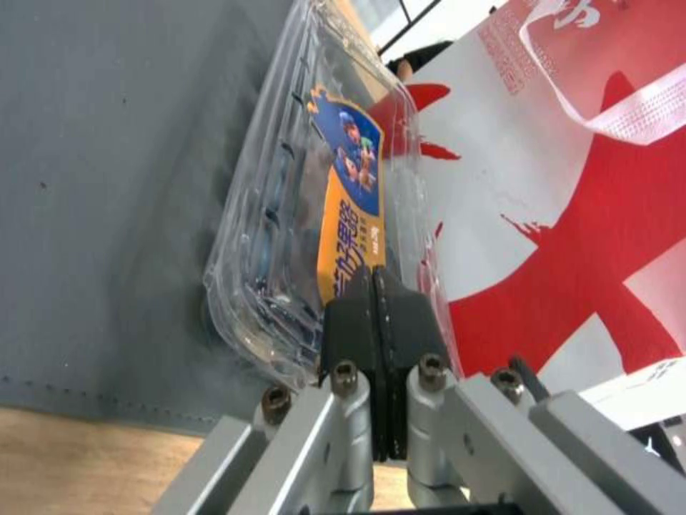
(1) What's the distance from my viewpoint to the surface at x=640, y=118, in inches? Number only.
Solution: 7.5
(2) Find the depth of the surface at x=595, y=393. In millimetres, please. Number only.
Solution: 215
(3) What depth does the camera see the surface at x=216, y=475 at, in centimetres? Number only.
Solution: 7.1
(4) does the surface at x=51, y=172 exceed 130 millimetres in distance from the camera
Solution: no
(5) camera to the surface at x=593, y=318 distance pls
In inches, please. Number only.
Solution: 8.7
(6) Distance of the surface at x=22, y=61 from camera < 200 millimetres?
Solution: yes
